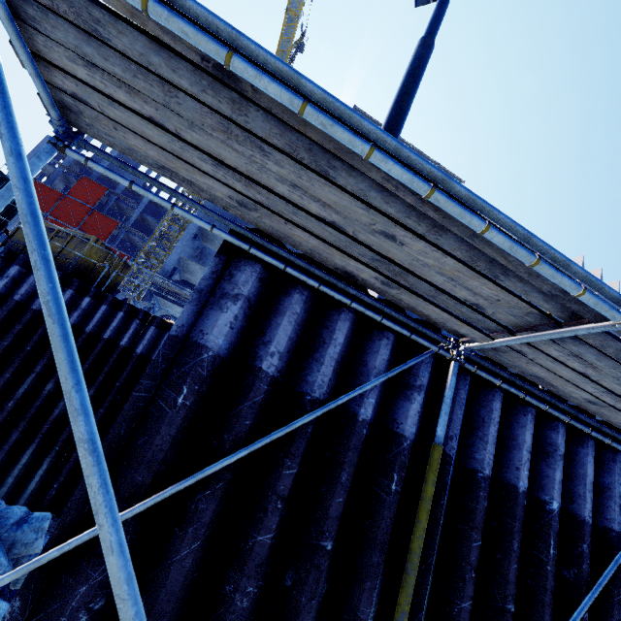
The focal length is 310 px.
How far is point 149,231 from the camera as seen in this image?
53.2 m

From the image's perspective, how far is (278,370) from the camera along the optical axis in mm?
2730

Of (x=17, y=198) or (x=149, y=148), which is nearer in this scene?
(x=17, y=198)

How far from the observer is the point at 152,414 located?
238 cm

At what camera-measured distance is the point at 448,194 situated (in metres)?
1.68

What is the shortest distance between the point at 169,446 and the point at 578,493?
4.46 metres

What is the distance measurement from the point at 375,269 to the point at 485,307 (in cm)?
94

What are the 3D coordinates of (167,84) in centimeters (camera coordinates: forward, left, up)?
(171, 79, 124)

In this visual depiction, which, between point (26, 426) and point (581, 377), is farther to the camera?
point (26, 426)

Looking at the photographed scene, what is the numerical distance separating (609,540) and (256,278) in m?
4.92

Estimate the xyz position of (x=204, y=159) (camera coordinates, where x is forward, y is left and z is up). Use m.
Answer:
(2.15, 0.73, 1.04)

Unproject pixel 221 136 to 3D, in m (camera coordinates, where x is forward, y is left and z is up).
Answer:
(1.90, 0.54, 1.07)

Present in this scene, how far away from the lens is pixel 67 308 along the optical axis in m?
9.17

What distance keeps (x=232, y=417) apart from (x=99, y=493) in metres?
1.80

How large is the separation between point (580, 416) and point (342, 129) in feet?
14.0

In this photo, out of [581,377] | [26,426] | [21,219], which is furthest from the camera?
[26,426]

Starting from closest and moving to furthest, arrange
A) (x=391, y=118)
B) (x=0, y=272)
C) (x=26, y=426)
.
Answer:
1. (x=391, y=118)
2. (x=26, y=426)
3. (x=0, y=272)

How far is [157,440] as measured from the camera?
7.44ft

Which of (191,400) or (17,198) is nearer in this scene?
(17,198)

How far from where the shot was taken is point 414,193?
1.73m

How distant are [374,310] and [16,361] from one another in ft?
33.2

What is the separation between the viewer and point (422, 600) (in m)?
2.64

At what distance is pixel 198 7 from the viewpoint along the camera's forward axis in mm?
1271
